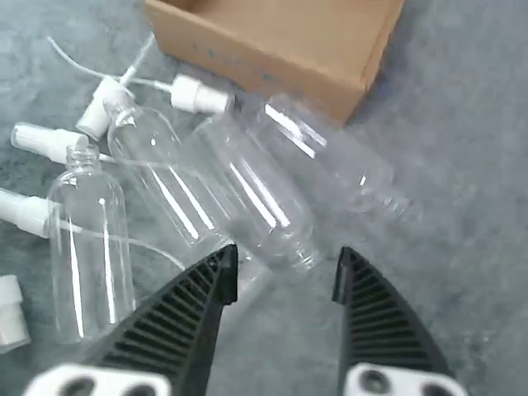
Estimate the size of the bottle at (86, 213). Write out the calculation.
Actual size ≈ 12.9 cm
Edge pixels: (82, 145), (96, 336)
Size in the image = √((96 − 82)² + (336 − 145)²) = 192 px
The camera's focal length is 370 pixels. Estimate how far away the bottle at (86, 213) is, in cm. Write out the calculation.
Distance = focal length × actual size ÷ size in the image = 370 × 12.9 ÷ 192 = 24.9 cm
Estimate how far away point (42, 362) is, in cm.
22.4
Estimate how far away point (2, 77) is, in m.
0.277
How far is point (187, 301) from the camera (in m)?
0.104
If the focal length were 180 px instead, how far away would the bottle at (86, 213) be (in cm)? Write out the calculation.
Distance = focal length × actual size ÷ size in the image = 180 × 12.9 ÷ 192 = 12.1 cm
